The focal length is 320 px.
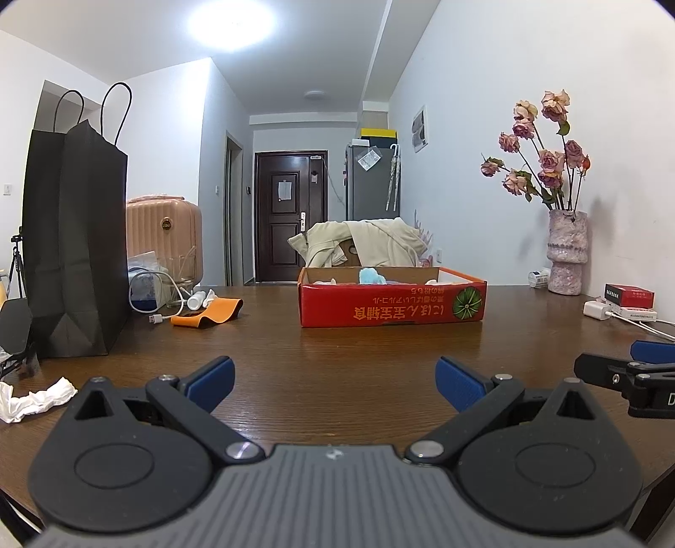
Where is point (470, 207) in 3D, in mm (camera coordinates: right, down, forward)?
(726, -400, 1577)

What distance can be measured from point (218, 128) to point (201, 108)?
52.4 centimetres

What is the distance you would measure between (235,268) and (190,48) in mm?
2884

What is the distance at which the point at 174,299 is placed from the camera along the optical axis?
2.011 ft

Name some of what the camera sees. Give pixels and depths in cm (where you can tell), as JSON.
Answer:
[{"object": "red cardboard box", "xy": [392, 304], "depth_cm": 50.1}, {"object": "crumpled white tissue", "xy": [36, 398]}, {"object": "orange strap", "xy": [209, 314]}, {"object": "light blue fluffy toy", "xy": [370, 276]}, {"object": "black paper bag", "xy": [72, 245], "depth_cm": 30.7}]

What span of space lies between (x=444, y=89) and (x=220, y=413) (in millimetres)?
2206

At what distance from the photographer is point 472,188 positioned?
1.536 m

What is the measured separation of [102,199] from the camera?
37.4cm

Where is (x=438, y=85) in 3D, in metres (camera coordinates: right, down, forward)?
(0.715, -1.371, 1.814)

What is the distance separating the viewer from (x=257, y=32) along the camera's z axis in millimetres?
2136

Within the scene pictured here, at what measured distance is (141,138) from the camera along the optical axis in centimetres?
253.2

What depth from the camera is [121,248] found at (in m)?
0.497

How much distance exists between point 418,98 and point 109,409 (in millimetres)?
2842

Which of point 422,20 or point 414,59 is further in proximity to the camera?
point 414,59

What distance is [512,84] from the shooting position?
3.209 ft

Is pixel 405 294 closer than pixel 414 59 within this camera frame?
Yes

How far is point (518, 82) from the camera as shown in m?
0.932

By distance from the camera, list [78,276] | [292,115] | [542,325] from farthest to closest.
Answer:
[292,115] > [542,325] > [78,276]
